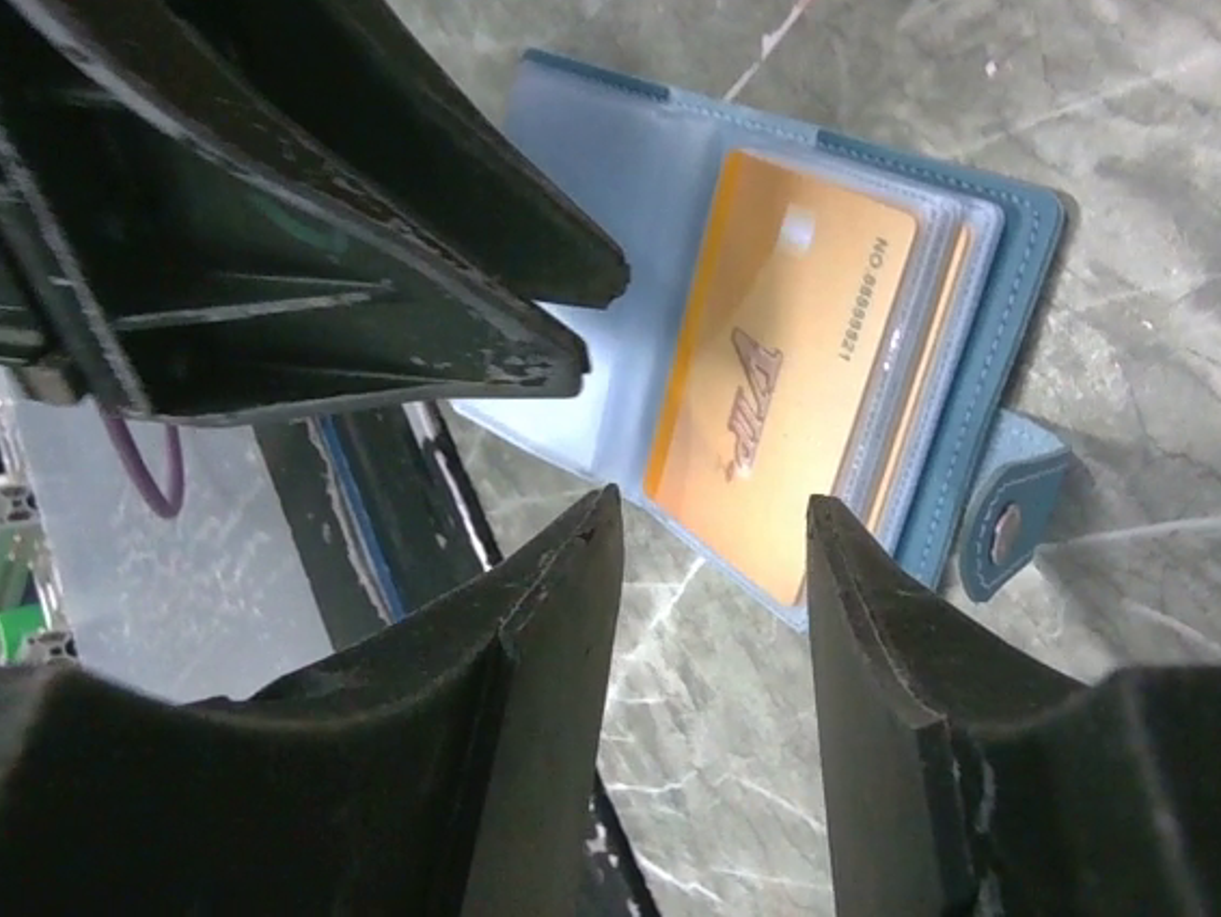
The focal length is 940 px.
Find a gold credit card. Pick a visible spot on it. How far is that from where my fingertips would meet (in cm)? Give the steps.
Where the fingertips would meet: pixel (709, 512), depth ≈ 14.9 cm
Gold credit card: pixel (794, 281), depth ≈ 19.1 cm
Forward = object depth − fingertip depth = 19.1 − 14.9 = 4.2 cm
Right of the fingertips ≈ 1.6 cm
Down from the fingertips ≈ -4.2 cm
Straight-line distance = √(forward² + right² + down²) = √(4.2² + 1.6² + (-4.2)²) = 6.2 cm
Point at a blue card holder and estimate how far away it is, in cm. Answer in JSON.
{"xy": [624, 139], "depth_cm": 22.1}
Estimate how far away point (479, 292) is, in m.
0.167
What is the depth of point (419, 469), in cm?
32.3
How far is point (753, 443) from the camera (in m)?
0.202
